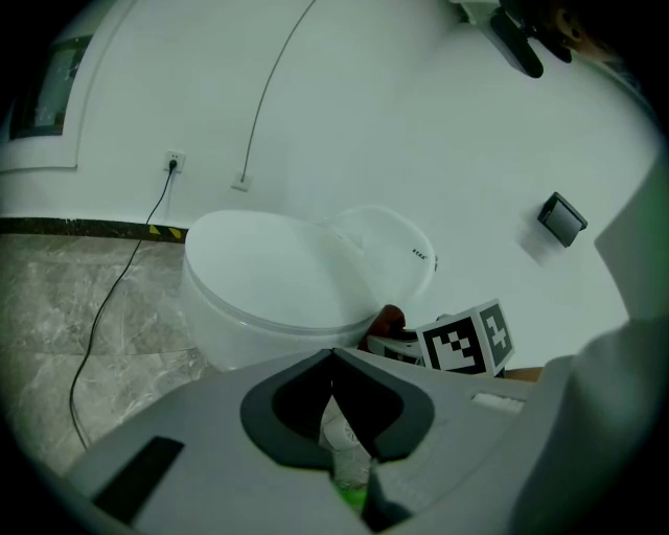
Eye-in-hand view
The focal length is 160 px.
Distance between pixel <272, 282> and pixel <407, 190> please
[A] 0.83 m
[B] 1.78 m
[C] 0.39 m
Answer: A
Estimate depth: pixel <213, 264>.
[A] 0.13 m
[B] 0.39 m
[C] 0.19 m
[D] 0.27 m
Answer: C
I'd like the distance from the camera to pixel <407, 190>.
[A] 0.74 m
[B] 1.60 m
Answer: A
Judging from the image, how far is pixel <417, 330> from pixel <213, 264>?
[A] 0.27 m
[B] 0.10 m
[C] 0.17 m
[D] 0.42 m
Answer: A
